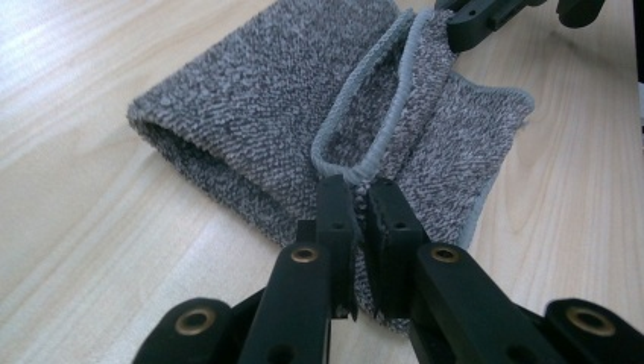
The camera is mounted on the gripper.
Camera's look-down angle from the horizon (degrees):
59
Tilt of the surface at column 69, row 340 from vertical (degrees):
90
